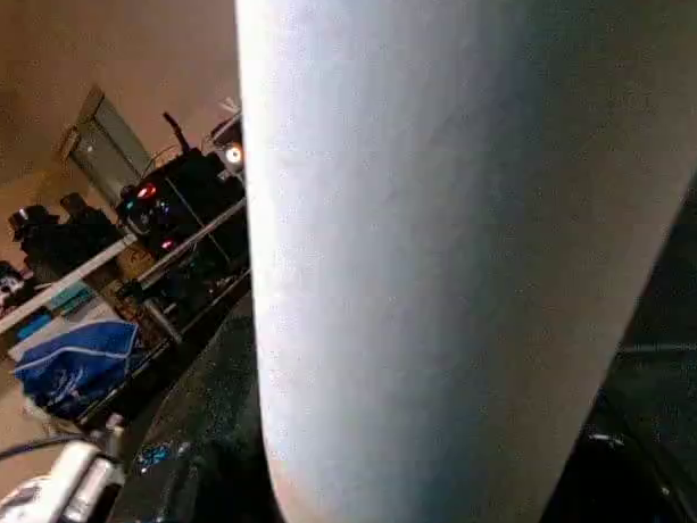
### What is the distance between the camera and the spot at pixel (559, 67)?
Roughly 38 mm.

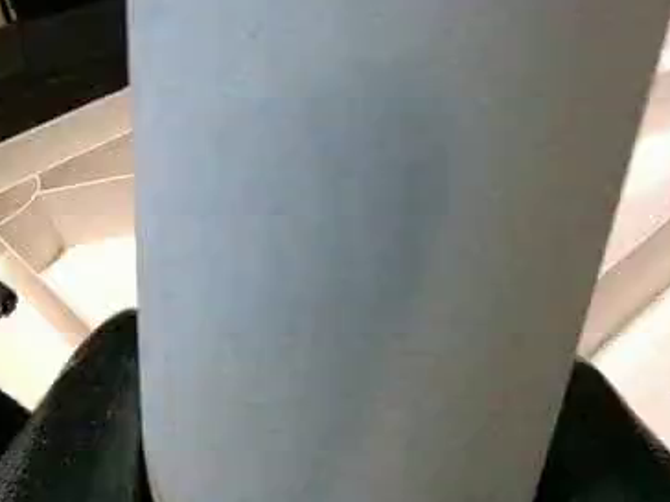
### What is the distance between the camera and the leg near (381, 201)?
Roughly 51 mm.

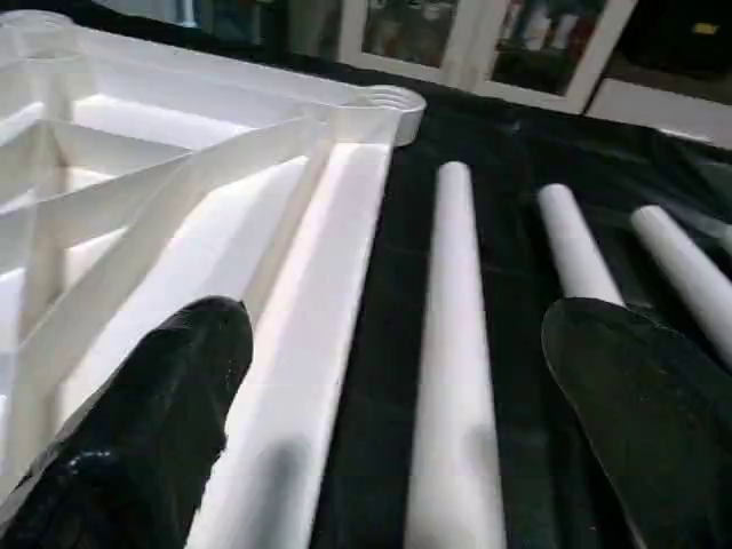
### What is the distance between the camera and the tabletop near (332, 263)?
Roughly 274 mm.

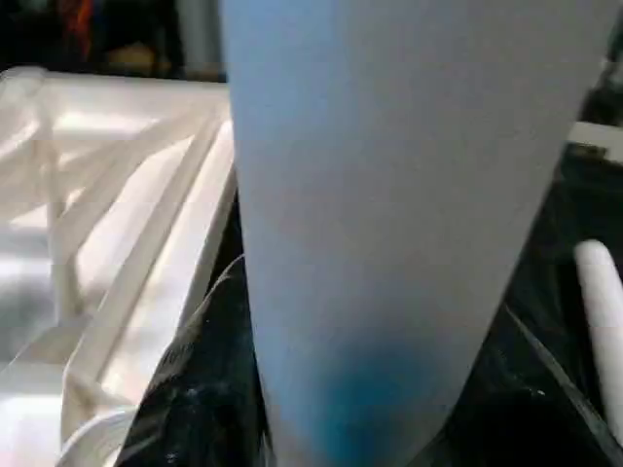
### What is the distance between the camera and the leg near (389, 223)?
Roughly 47 mm.

